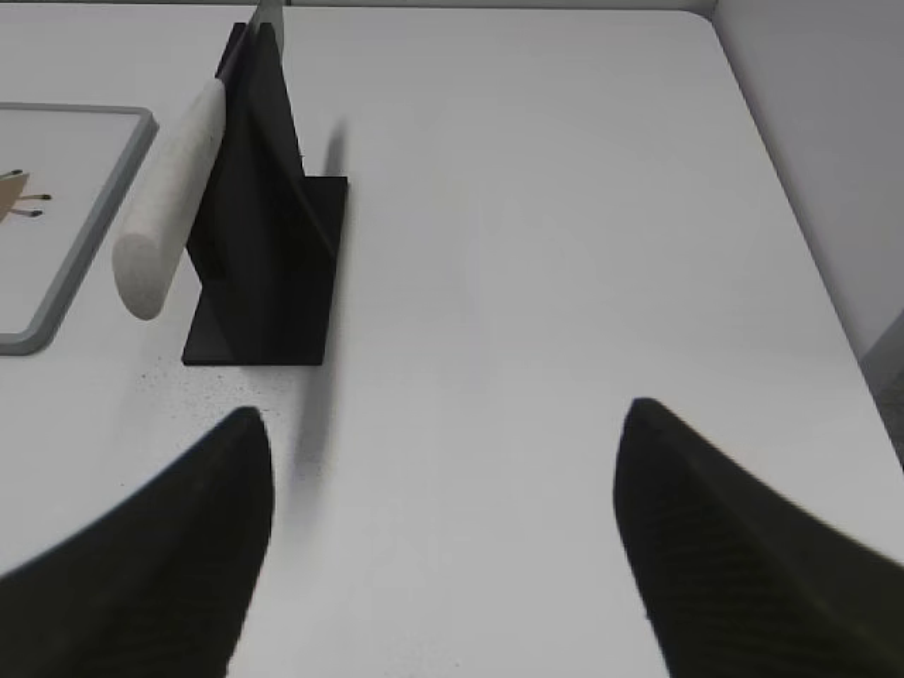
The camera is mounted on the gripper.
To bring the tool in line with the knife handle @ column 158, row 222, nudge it left.
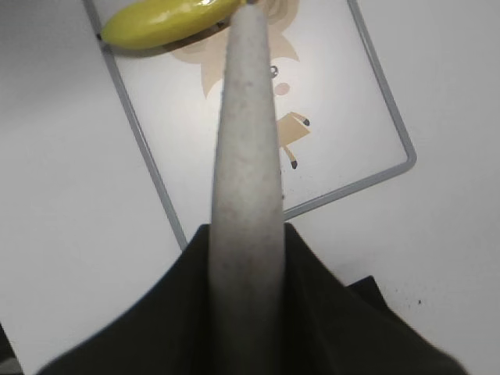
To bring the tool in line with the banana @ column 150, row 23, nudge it left.
